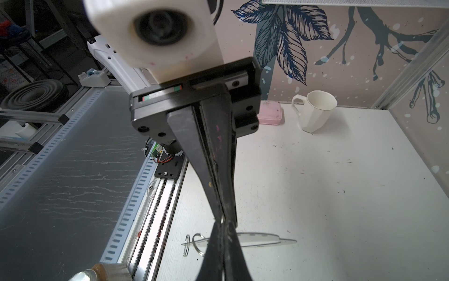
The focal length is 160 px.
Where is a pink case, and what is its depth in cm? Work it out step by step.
Location: (270, 112)
Edges: (269, 124), (270, 100)
Size in the image = sqrt((270 - 269)^2 + (124 - 100)^2) = 24 px
Real size ≈ 9.2 cm
Depth = focal length * real size / size in the image = 160 * 9.2 / 24 = 61.3 cm
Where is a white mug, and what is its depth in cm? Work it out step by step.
Location: (320, 101)
Edges: (310, 92), (322, 125)
Size in the image = sqrt((322 - 310)^2 + (125 - 92)^2) = 35 px
Real size ≈ 10.6 cm
Depth = focal length * real size / size in the image = 160 * 10.6 / 35 = 48.5 cm
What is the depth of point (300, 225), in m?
0.383
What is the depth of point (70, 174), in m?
0.475
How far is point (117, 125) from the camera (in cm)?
58.5
